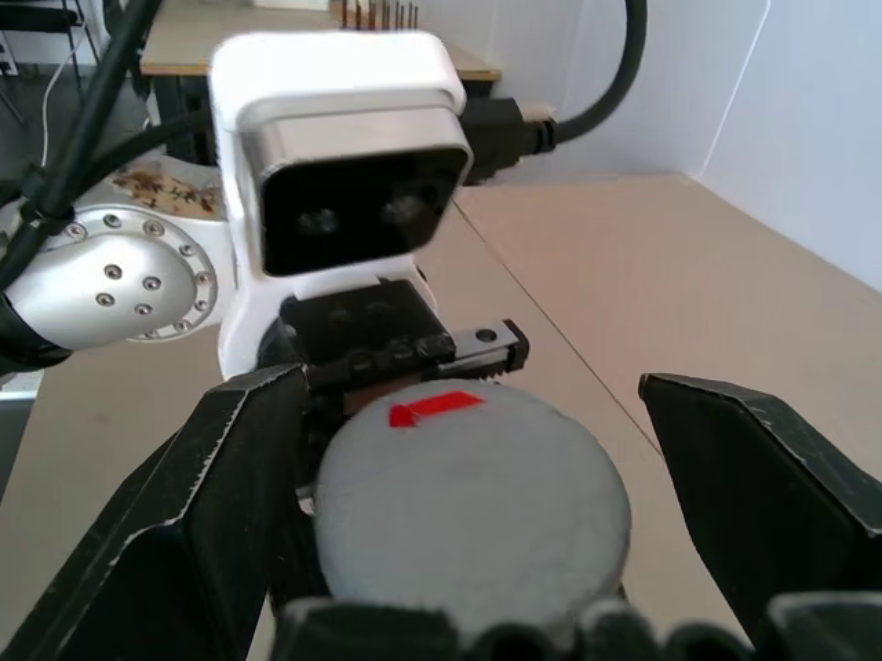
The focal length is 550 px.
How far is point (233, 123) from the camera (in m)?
0.09
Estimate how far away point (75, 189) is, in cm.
13.6
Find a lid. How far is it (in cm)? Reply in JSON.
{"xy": [474, 512], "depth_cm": 8.2}
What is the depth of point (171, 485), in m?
0.06
